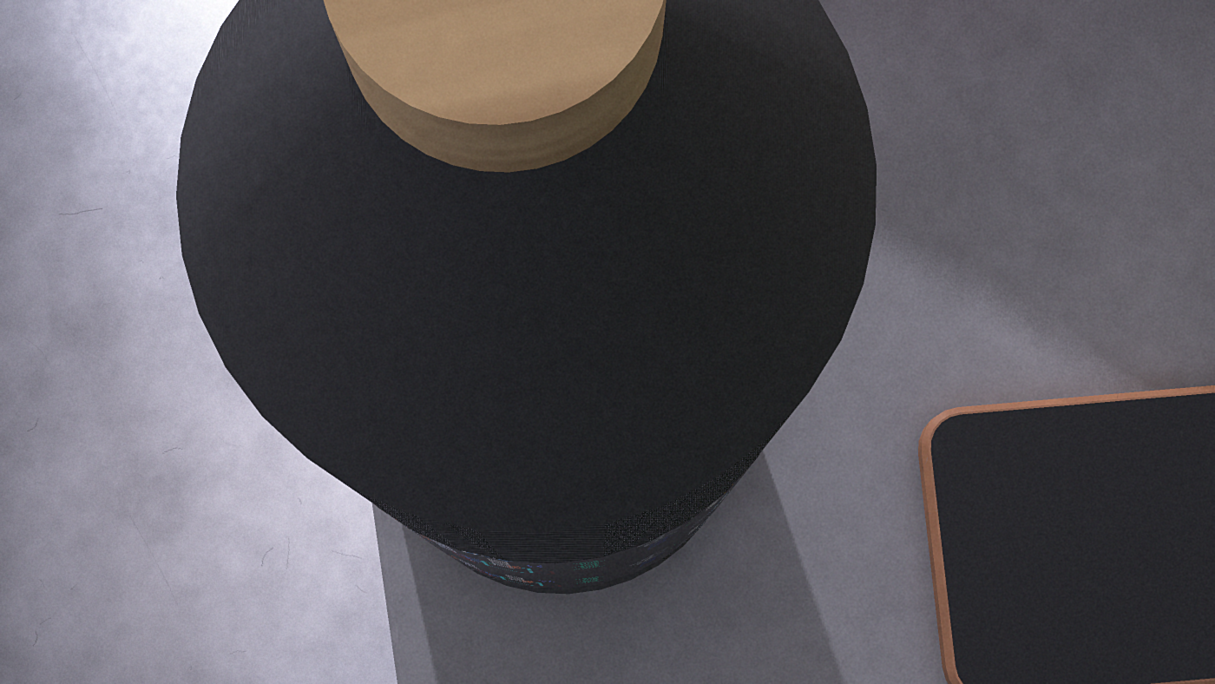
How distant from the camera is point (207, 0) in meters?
1.269

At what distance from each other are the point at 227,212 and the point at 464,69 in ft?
0.228

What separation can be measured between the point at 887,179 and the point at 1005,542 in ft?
0.312

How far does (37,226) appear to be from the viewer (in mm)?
1244

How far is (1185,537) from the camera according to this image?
0.457 metres

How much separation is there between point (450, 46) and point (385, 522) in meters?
0.314

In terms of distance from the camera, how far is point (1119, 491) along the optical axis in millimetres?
459

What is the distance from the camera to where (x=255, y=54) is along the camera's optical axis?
0.716 feet

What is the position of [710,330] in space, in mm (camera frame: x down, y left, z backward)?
(-1, -11, -213)

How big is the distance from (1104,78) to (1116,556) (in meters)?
0.121

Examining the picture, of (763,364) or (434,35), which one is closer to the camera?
(434,35)

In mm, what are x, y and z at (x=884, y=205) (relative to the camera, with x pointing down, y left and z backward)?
(-34, -69, -479)

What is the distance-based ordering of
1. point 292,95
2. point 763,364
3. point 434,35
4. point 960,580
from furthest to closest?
point 960,580 → point 763,364 → point 292,95 → point 434,35

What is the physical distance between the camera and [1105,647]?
0.453 meters

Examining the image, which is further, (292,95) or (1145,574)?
(1145,574)

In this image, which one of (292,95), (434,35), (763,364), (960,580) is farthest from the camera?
(960,580)

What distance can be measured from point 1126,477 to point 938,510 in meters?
0.046

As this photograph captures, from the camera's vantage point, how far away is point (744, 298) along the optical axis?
0.215 meters

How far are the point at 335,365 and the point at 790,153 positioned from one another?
57 millimetres

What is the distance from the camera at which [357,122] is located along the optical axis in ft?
0.616

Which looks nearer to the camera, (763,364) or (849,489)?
(763,364)

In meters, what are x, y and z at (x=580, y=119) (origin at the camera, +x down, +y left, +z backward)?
(-0.019, 0.002, -0.166)

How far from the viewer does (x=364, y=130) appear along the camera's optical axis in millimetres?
187
